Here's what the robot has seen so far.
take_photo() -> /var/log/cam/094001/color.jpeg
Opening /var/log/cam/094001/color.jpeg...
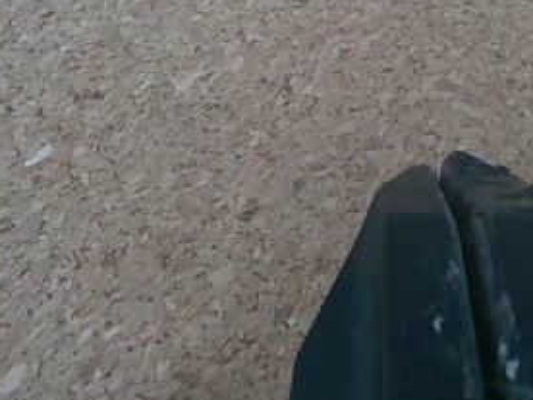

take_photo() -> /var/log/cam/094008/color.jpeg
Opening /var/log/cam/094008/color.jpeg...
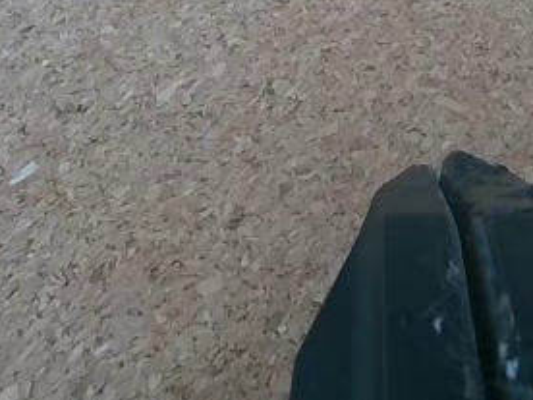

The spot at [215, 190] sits 0.113 m from the camera.
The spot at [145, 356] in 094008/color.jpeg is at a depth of 0.100 m.
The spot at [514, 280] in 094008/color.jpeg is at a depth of 0.068 m.
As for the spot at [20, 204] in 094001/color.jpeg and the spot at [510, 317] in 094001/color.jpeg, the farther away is the spot at [20, 204] in 094001/color.jpeg.
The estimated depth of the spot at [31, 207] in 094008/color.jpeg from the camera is 0.118 m.
